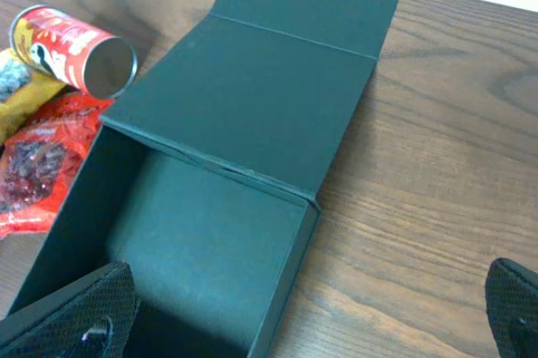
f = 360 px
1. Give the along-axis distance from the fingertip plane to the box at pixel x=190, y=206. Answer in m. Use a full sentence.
Only counting the approach direction, the box at pixel x=190, y=206 is forward of the fingertip plane by 0.238 m.
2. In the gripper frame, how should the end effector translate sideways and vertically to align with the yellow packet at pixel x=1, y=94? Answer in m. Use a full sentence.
The in-plane displacement from the gripper axis to the yellow packet at pixel x=1, y=94 amounts to 0.325 m to the left and 0.028 m down.
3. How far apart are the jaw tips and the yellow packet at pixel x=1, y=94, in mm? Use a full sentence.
The yellow packet at pixel x=1, y=94 is located 444 mm from the end effector's fingertips.
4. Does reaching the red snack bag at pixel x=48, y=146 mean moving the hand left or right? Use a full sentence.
Relative to my fingers, the red snack bag at pixel x=48, y=146 is on my left.
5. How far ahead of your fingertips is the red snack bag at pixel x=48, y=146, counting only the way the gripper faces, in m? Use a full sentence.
The axial distance from the jaws to the red snack bag at pixel x=48, y=146 is 0.257 m.
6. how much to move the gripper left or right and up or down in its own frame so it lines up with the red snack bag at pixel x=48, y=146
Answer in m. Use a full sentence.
Aligning the claw with the red snack bag at pixel x=48, y=146 in the end effector's frame takes 0.259 m to the left and 0.070 m down.
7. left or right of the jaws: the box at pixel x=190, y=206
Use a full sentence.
Aligning the TCP with the box at pixel x=190, y=206 requires a shift to the left.
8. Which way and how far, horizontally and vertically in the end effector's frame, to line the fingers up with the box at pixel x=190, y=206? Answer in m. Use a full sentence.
Aligning the claw with the box at pixel x=190, y=206 in gripper coordinates takes 0.117 m to the left and 0.128 m down.
